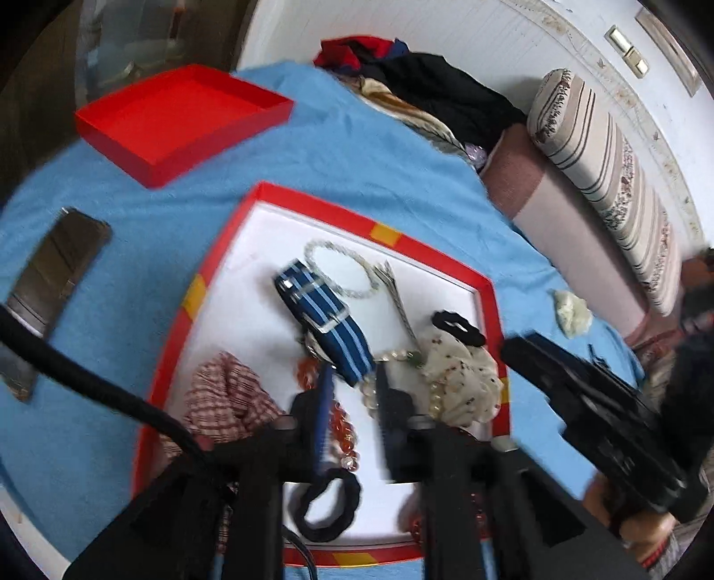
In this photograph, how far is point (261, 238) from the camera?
210 millimetres

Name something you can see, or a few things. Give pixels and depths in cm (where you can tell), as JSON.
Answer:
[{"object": "striped cushion", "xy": [612, 179]}, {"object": "red-rimmed white tray", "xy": [309, 207], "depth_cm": 23.1}, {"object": "blue striped strap", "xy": [326, 317], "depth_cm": 14.9}, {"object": "empty red lid", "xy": [179, 116], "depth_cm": 24.6}, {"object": "orange bead bracelet", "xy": [342, 424]}, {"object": "checked scrunchie", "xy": [223, 397], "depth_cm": 12.0}]

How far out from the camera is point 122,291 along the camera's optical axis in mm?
143

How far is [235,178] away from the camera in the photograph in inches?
9.10

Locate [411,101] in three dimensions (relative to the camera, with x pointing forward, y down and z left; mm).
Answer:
(456, -411, -119)

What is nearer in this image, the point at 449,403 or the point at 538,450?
the point at 449,403

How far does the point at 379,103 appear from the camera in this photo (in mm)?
448

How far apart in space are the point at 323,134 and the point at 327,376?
0.34 meters

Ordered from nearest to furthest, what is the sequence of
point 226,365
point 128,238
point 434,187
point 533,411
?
point 226,365, point 128,238, point 533,411, point 434,187

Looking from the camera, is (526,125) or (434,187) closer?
(434,187)

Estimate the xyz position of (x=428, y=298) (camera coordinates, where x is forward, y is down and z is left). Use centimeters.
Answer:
(25.4, 0.0, -7.0)

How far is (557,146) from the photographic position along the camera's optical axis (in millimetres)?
364

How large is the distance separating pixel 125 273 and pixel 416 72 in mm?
654

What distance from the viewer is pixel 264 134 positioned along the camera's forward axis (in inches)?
11.49

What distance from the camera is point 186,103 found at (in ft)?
0.87

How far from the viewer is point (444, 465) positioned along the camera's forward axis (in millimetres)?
60

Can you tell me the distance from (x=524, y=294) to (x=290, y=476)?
1.343 feet

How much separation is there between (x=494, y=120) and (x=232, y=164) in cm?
59.0
